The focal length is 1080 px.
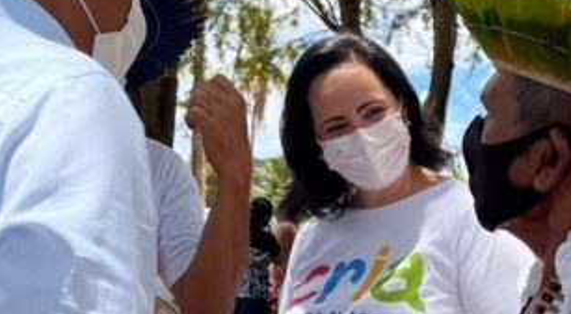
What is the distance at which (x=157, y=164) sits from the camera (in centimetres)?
272

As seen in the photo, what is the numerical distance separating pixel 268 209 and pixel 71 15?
26.9 ft

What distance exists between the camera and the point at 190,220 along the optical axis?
2.60 metres

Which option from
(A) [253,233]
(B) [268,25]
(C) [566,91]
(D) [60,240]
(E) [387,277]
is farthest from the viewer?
(B) [268,25]

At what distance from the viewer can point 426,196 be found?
101 inches

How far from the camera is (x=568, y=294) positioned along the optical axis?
1466 millimetres

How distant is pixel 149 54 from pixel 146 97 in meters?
3.55

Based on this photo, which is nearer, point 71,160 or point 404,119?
point 71,160

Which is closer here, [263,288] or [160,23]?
[160,23]

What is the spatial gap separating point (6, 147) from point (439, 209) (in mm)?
1529

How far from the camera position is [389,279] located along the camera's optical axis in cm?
241

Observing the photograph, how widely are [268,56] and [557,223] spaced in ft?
47.2

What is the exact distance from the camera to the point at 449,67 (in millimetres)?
11307

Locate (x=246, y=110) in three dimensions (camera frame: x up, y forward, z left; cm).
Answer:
(10, 235, 9)

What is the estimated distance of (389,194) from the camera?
8.64 ft

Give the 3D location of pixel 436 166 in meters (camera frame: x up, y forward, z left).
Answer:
(-0.02, 2.79, -0.39)

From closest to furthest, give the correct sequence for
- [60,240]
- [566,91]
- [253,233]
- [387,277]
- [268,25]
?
[60,240]
[566,91]
[387,277]
[253,233]
[268,25]

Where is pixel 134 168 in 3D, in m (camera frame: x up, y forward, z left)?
(-0.01, 1.17, 0.16)

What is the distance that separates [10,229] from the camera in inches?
42.3

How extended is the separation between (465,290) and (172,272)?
70 centimetres

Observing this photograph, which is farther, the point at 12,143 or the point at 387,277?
the point at 387,277

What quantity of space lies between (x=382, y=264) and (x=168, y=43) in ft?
2.71

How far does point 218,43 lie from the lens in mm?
15728
